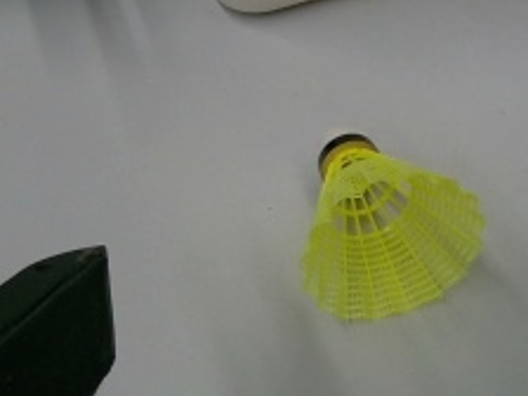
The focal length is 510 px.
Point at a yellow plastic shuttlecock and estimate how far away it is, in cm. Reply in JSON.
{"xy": [392, 251], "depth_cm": 20.8}
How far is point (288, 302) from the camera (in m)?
0.200
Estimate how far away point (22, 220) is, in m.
0.229
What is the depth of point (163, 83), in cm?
27.7
